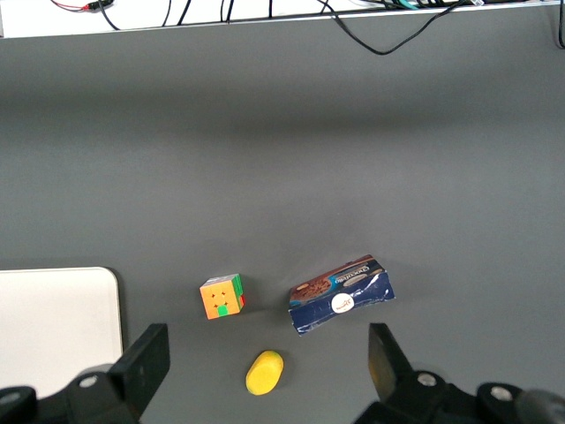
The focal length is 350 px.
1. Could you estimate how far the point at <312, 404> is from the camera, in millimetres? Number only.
638
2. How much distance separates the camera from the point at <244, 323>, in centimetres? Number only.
63.0
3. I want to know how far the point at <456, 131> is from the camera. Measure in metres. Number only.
0.603
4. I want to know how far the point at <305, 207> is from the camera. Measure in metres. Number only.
0.618
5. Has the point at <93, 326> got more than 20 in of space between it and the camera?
yes
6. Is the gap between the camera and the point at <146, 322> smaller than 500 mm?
no
